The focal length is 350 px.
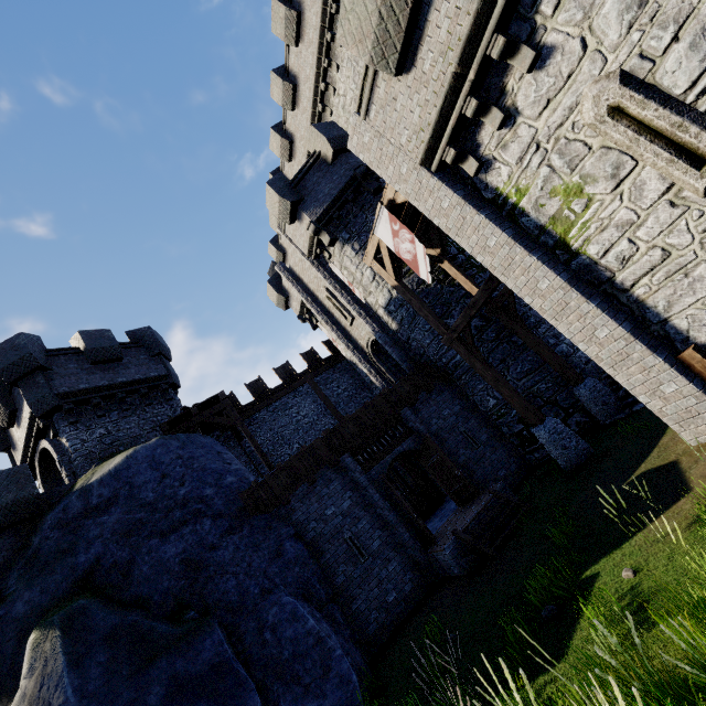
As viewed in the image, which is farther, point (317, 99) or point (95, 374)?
point (317, 99)

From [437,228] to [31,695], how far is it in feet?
53.5

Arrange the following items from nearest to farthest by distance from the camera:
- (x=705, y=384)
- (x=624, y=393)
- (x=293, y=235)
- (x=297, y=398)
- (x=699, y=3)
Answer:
1. (x=699, y=3)
2. (x=705, y=384)
3. (x=624, y=393)
4. (x=293, y=235)
5. (x=297, y=398)

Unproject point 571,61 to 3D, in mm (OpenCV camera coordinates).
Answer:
(3734, -4976, 6020)

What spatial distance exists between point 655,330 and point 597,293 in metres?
1.23

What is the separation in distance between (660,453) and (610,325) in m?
3.07

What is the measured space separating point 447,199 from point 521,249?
7.11 ft

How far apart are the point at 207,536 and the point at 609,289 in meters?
11.6

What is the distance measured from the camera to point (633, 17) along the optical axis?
5.27 metres

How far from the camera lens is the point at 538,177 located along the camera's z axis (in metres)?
7.21

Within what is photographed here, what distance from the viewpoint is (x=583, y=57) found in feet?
19.4

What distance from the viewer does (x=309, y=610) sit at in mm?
8953

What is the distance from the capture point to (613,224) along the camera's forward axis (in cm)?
662

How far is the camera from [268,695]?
734cm

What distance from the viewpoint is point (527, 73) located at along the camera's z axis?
21.1ft

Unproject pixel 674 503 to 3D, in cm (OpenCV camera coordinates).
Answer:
(532, 249, 584)

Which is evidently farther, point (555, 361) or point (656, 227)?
point (555, 361)

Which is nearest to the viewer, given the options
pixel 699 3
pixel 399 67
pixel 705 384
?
pixel 699 3

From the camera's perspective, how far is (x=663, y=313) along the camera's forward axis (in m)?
6.67

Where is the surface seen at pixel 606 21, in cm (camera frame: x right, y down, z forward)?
(395, -517, 550)

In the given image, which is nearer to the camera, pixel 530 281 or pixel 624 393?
pixel 530 281

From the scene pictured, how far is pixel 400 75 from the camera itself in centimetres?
789

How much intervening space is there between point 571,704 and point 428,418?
33.5 feet
